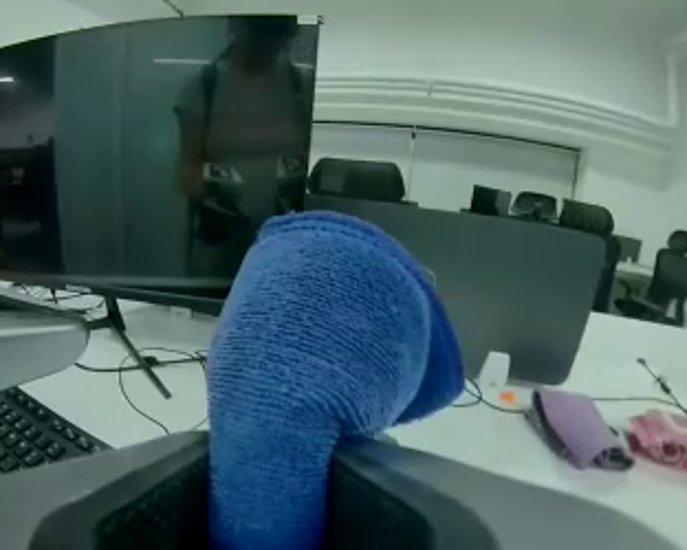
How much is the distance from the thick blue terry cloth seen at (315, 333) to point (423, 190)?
354.5 centimetres
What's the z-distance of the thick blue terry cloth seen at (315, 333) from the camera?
8.3 centimetres
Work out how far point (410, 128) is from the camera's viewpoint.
326.5 centimetres
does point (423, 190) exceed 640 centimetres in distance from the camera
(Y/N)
N
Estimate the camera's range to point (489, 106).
277.5 centimetres
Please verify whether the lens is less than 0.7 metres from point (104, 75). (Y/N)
Y
